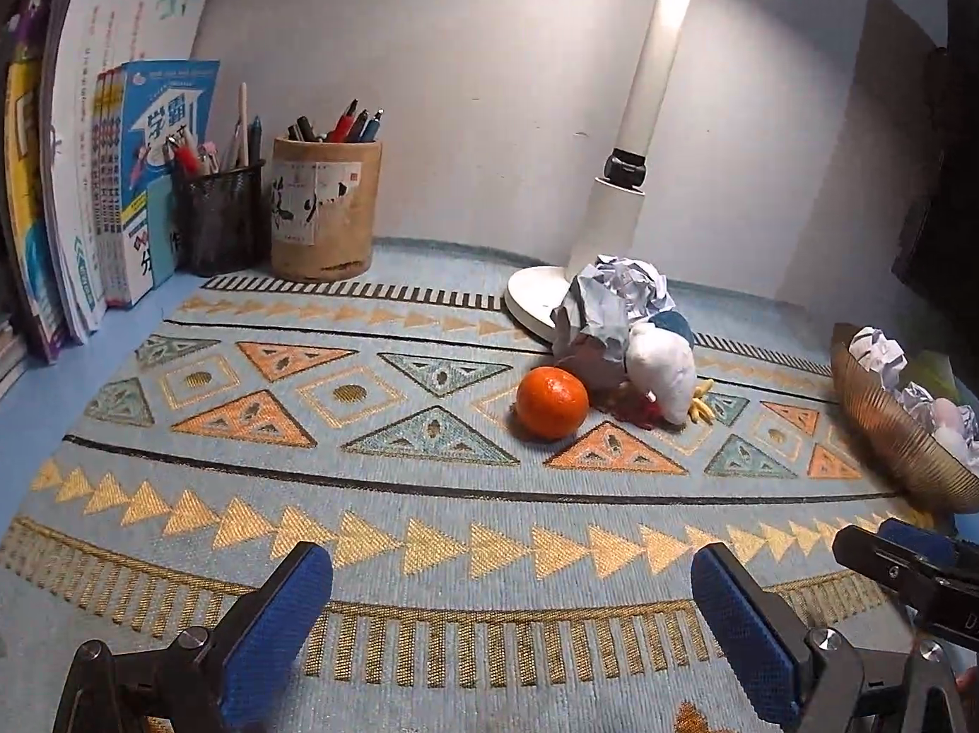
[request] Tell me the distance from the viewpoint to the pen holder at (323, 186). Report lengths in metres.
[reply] Approximately 0.278 m.
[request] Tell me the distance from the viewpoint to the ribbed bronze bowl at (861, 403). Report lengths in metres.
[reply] Approximately 0.271 m.
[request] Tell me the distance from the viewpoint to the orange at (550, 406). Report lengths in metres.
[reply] Approximately 0.218 m.
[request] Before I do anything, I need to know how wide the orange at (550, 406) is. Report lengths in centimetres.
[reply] Approximately 3.7 cm.
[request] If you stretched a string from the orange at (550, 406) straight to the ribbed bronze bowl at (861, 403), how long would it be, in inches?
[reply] Approximately 10.8 in.
